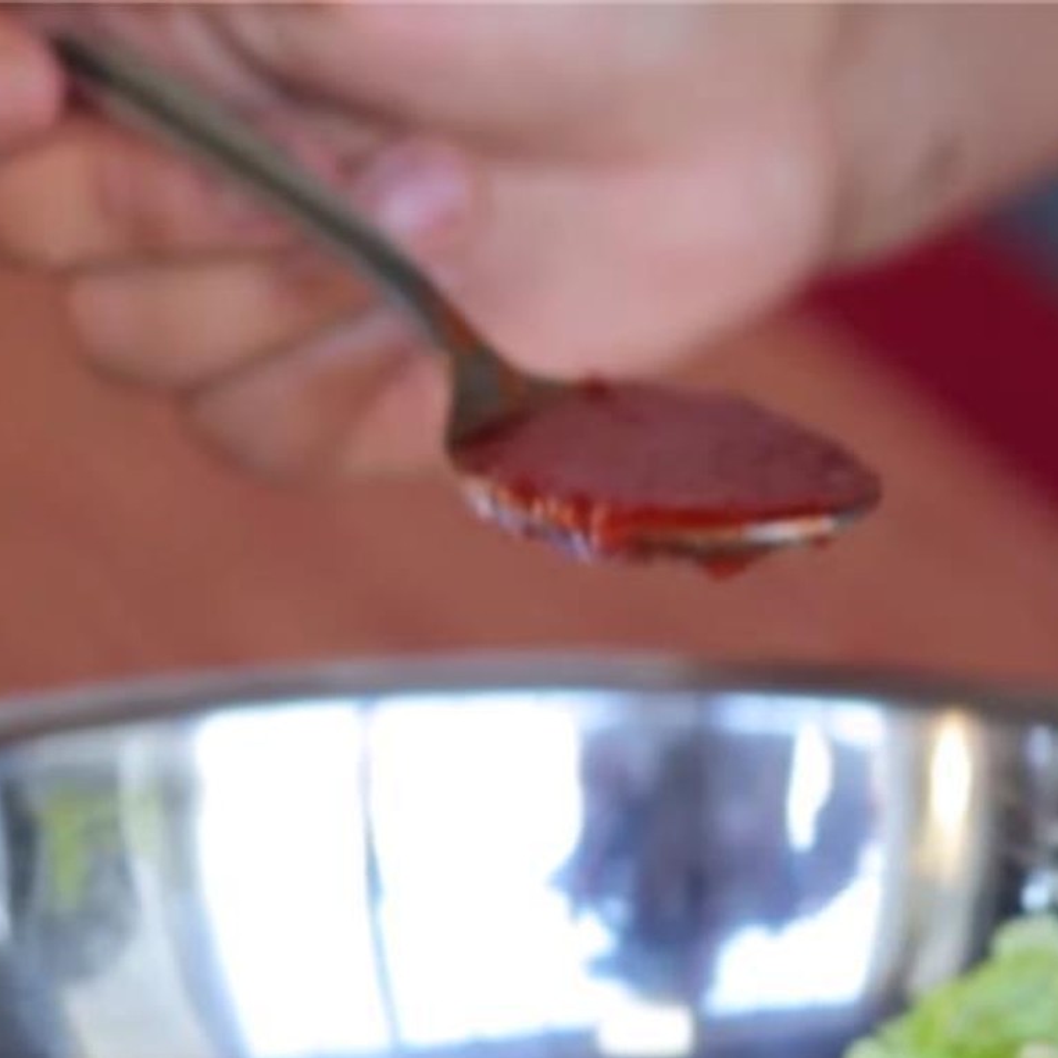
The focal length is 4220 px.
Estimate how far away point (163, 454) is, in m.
0.831
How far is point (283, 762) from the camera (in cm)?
59.1
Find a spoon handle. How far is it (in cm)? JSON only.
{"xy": [260, 175], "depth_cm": 59.7}
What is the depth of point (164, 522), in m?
0.798
